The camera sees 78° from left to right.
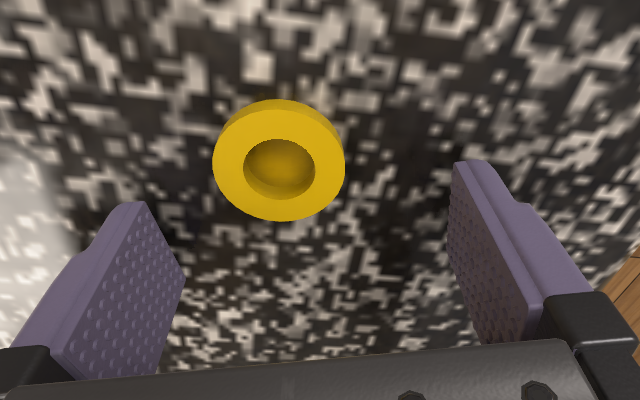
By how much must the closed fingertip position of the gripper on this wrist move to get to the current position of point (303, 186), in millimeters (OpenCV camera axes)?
(0, -13, -4)

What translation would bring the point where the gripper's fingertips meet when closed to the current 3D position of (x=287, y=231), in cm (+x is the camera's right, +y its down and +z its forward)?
(-0.7, 0.3, 1.2)

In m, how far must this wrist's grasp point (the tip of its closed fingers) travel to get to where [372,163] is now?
0.03

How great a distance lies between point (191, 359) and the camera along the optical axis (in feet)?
0.63

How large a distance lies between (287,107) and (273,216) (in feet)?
0.12

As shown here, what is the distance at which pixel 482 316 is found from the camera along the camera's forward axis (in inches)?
4.05

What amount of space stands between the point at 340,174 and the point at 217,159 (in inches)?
1.46

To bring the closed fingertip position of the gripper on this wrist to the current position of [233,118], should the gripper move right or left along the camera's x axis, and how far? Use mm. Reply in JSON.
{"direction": "left", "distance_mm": 20}

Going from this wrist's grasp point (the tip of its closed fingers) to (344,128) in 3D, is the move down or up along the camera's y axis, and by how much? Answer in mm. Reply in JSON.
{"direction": "up", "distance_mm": 30}

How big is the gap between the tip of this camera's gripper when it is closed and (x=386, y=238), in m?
0.03

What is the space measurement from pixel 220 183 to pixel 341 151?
39mm

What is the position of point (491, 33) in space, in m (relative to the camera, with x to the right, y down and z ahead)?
(0.045, -0.044, 0.103)

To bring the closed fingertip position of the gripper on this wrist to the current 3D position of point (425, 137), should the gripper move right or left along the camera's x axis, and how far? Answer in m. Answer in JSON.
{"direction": "right", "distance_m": 0.038}

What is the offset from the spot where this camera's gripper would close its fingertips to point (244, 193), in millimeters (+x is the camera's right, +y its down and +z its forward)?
(-19, -11, -7)

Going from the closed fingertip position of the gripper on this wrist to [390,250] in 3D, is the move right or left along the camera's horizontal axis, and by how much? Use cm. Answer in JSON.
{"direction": "right", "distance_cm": 3.2}

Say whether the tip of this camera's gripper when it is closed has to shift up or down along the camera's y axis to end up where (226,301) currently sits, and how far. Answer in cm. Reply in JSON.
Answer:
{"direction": "down", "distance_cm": 3.4}

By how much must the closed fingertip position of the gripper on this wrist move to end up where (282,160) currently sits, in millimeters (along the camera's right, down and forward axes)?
(-7, -21, -6)

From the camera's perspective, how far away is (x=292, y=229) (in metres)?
0.14

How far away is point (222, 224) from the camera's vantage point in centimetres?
14.1

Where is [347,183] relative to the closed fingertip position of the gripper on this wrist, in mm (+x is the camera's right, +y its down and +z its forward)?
(14, -14, 0)
